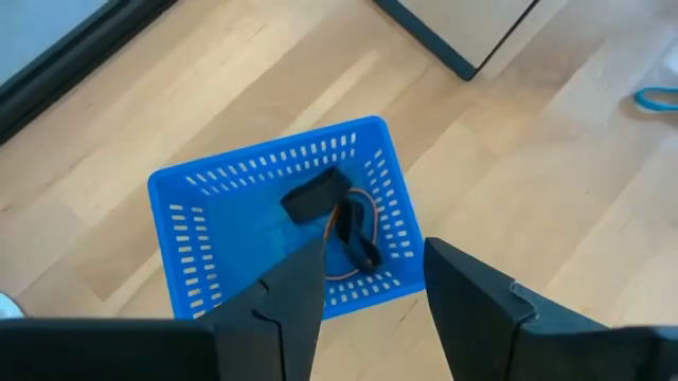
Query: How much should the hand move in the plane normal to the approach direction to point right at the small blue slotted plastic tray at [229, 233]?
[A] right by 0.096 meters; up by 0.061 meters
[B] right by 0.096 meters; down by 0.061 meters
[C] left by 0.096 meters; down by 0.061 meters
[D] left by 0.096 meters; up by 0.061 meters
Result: C
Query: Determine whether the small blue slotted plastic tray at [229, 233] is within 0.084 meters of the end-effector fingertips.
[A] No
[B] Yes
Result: A
